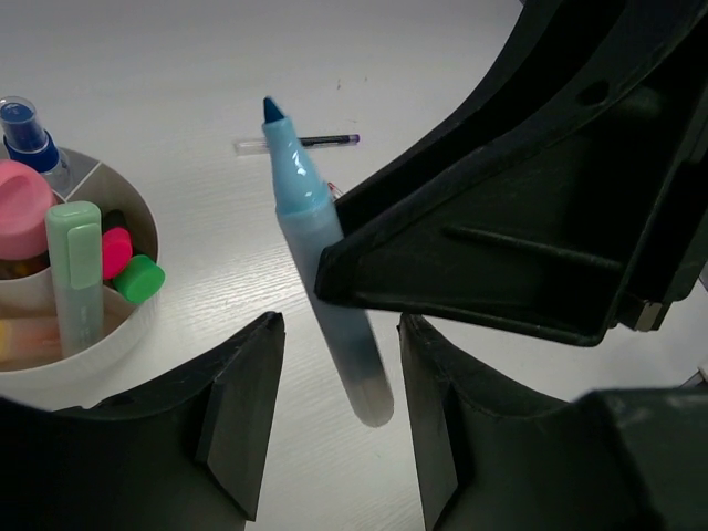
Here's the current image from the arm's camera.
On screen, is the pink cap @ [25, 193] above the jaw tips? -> yes
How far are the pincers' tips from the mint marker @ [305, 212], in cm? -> 5.2
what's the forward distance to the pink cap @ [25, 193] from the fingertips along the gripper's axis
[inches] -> 3.0
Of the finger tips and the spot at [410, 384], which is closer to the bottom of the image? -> the spot at [410, 384]
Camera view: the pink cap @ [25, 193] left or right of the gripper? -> left
